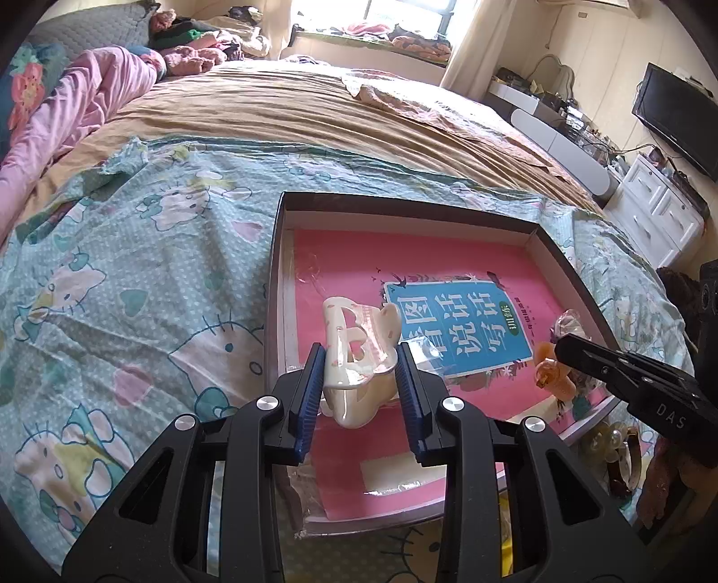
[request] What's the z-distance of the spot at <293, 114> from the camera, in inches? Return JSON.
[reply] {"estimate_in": 18.0}
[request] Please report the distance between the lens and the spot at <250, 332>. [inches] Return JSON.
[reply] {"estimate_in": 6.4}
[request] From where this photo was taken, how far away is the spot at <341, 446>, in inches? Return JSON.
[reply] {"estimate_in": 5.2}
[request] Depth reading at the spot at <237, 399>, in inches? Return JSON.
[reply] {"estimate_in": 5.3}
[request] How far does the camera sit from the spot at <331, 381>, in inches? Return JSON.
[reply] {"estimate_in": 4.3}
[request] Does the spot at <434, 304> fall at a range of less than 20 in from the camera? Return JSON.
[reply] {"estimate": true}
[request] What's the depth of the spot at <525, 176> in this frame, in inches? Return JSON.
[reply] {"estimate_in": 20.3}
